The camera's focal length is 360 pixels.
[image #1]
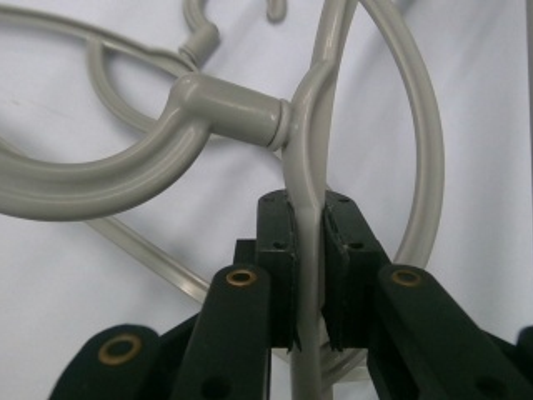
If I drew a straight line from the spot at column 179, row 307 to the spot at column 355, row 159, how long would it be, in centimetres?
12.1
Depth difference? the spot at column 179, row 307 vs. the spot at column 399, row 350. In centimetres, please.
12.2
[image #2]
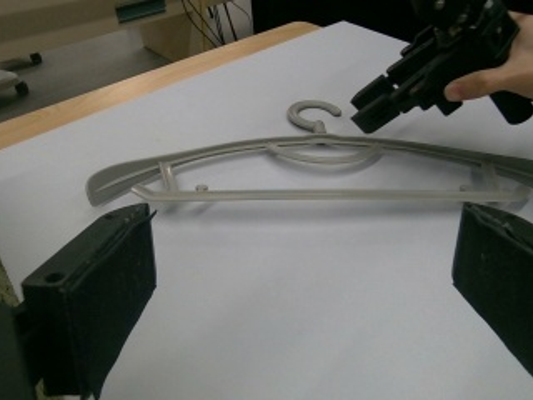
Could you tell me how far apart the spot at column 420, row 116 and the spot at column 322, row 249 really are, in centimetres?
24.2
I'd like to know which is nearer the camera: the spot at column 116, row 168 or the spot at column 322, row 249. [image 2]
spot at column 322, row 249
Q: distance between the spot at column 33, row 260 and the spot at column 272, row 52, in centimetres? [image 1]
17.9
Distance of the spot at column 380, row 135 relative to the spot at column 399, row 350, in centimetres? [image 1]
15.4
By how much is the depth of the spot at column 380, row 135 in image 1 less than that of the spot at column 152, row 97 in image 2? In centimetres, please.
24.9
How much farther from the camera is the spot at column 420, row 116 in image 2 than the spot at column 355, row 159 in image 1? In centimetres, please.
23.1
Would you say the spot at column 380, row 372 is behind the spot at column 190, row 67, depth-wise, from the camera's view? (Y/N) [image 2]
N.
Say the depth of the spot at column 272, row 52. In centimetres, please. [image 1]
21.6
